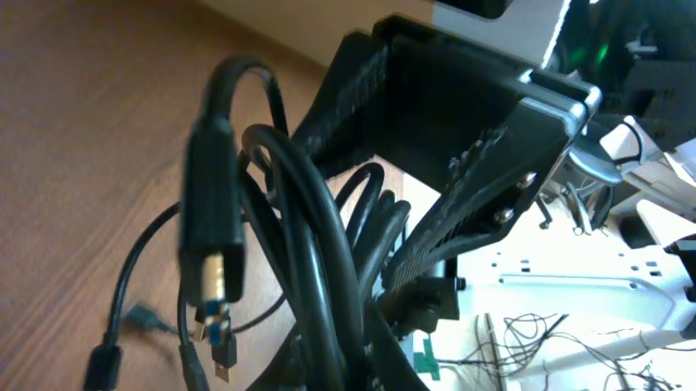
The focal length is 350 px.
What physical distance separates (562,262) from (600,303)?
0.05 meters

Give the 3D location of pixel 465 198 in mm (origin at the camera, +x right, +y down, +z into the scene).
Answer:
(39, 1, 117)

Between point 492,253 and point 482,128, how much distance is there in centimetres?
26.8

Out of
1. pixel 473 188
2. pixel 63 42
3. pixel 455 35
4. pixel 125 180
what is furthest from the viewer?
pixel 63 42

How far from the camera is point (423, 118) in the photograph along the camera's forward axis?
0.541 feet

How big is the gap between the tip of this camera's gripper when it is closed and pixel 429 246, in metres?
0.04

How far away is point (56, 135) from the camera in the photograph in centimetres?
44.2

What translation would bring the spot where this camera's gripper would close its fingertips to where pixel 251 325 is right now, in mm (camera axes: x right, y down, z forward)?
(-115, 121, 327)

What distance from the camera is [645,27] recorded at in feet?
0.58

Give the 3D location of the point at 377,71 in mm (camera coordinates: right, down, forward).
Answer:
(13, -55, 154)

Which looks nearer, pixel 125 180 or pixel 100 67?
pixel 125 180

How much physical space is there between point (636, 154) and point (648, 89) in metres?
3.01

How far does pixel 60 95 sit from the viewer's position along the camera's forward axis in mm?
476

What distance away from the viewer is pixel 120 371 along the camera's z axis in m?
0.34

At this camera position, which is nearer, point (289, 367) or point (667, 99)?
point (289, 367)

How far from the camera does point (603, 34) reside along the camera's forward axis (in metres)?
0.19

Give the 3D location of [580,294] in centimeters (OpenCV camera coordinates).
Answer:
(22.4, 9.6, 33.9)

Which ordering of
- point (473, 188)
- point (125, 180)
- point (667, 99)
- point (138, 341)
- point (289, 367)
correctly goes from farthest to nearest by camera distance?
point (125, 180) > point (138, 341) > point (667, 99) > point (473, 188) > point (289, 367)

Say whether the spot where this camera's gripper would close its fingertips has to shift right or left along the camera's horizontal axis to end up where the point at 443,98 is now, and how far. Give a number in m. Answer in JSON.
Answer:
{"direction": "right", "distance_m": 0.042}

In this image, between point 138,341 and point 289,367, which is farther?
point 138,341

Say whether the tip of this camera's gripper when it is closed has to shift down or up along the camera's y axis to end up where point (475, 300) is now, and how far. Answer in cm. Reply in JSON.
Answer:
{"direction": "down", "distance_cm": 7.6}

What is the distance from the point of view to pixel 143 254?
41.0 centimetres

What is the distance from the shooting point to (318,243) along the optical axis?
7.3 cm

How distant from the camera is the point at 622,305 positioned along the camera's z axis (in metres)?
0.33

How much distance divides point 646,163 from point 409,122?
321.1 cm

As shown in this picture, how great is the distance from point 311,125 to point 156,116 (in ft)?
1.59

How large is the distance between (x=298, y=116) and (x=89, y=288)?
437 millimetres
